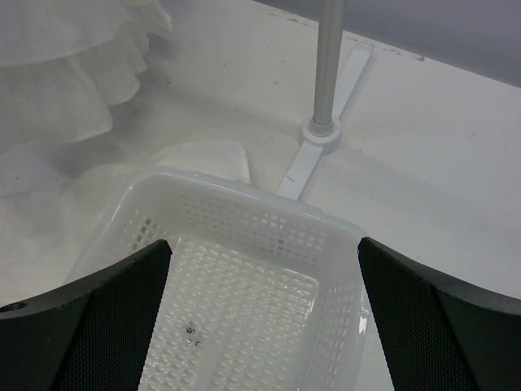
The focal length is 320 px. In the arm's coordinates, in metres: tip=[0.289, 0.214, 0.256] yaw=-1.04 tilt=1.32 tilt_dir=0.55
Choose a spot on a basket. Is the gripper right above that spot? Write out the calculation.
Basket: at (263, 311)
Where the gripper would land: (281, 306)
Error right in the image ~ -0.021 m
Error up in the image ~ -0.005 m
Image right, in the arm's axes = (cos(yaw), sin(yaw)) = (cos(-1.04), sin(-1.04)) = (0.506, -0.862)
Image up, in the arm's axes = (-sin(yaw), cos(yaw)) = (0.862, 0.506)
Move = error right * image right + error up * image up = -0.021 * (0.506, -0.862) + (-0.005) * (0.862, 0.506) = (-0.015, 0.016) m
Goal = tip + move = (0.289, 0.214) + (-0.015, 0.016) = (0.274, 0.230) m
Distance to move = sqrt((-0.015)**2 + 0.016**2) = 0.022 m
Lined up (within 0.02 m)? 0.022 >= 0.02, so no
